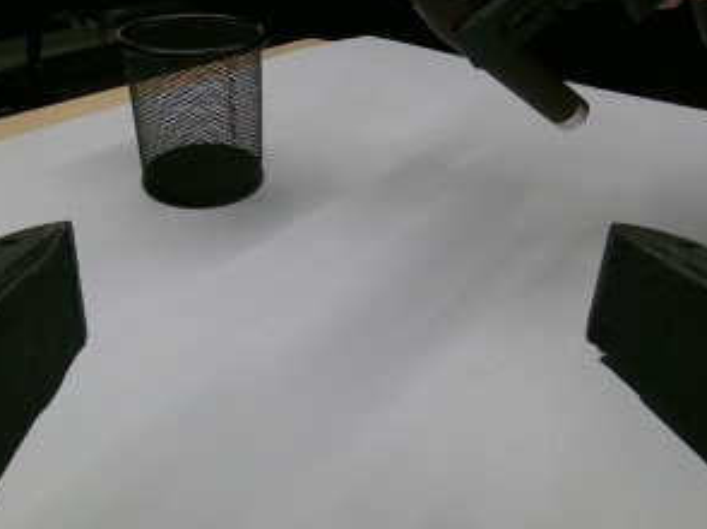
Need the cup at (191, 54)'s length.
~12.8 cm
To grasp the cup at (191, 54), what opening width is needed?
~7.5 cm
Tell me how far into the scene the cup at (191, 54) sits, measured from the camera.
~27.4 cm
